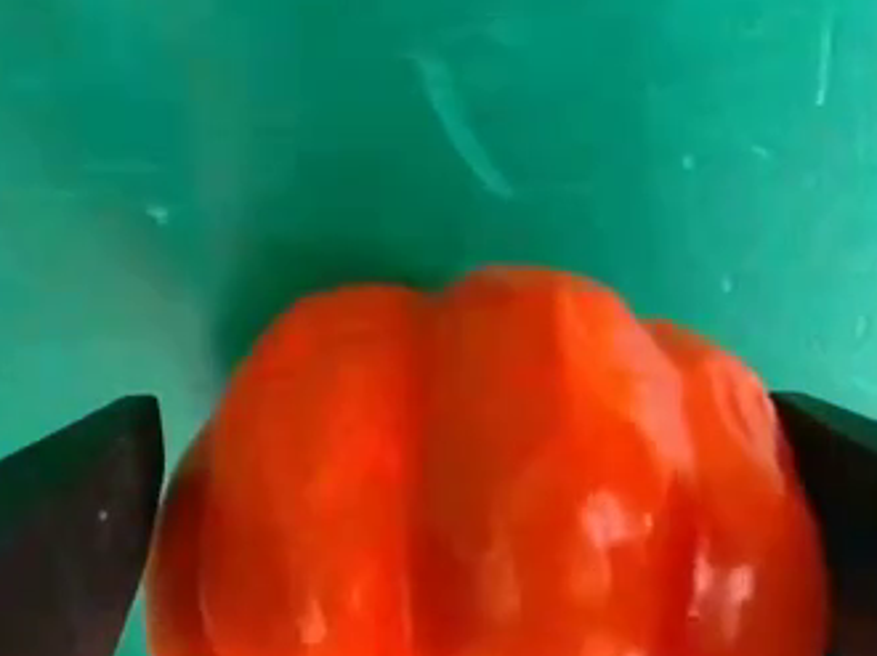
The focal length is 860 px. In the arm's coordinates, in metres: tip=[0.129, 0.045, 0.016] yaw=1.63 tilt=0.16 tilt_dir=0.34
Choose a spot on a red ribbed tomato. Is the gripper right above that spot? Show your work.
Red ribbed tomato: pixel (490, 521)
Going straight down, the gripper lands at: (479, 428)
Gap right in the image ≈ -0.003 m
Gap up in the image ≈ 0.012 m, after correcting for the viewing angle (in raw pixels, the point is below the landing spot)
Image right, in the arm's axes = (cos(yaw), sin(yaw)) = (cos(1.63), sin(1.63)) = (-0.059, 0.998)
Image up, in the arm's axes = (-sin(yaw), cos(yaw)) = (-0.998, -0.059)
Move = gap right × image right + gap up × image up = -0.003 × (-0.059, 0.998) + 0.012 × (-0.998, -0.059) = (-0.012, -0.004) m
Goal = tip + move = (0.129, 0.045) + (-0.012, -0.004) = (0.117, 0.041) m
Distance to move = √((-0.012)² + (-0.004)²) = 0.013 m
Lined up (within 0.02 m)? 0.013 < 0.02, so yes
